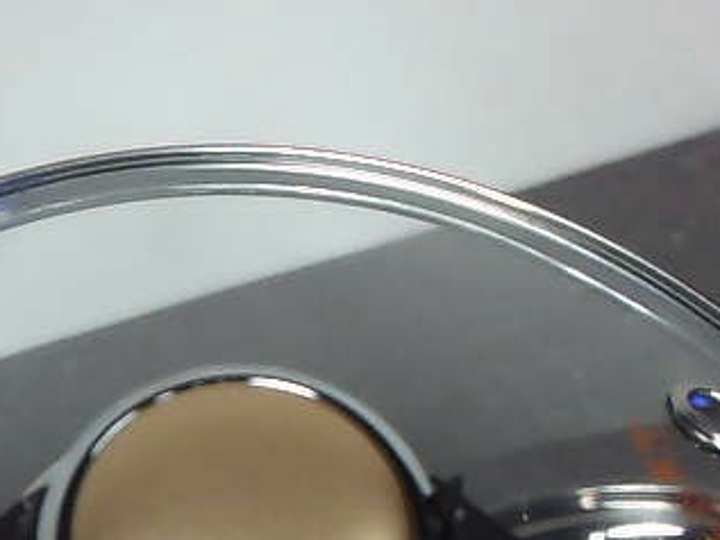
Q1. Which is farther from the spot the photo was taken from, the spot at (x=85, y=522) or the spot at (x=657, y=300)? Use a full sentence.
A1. Comparing the spot at (x=85, y=522) with the spot at (x=657, y=300), the object at greater depth is the spot at (x=657, y=300).

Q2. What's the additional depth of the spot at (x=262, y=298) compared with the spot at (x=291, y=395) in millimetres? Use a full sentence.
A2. The distance from the camera to the spot at (x=262, y=298) exceeds that to the spot at (x=291, y=395) by 713 millimetres.

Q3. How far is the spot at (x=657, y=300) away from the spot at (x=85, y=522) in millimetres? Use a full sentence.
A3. Taking depth into account, the spot at (x=657, y=300) and the spot at (x=85, y=522) are 139 millimetres apart.

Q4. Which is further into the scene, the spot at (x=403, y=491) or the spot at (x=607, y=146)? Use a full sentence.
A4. Of the spot at (x=403, y=491) and the spot at (x=607, y=146), the more remote from the camera is the spot at (x=607, y=146).

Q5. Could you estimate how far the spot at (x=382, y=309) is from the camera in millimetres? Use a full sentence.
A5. The distance from the camera to the spot at (x=382, y=309) is 791 millimetres.

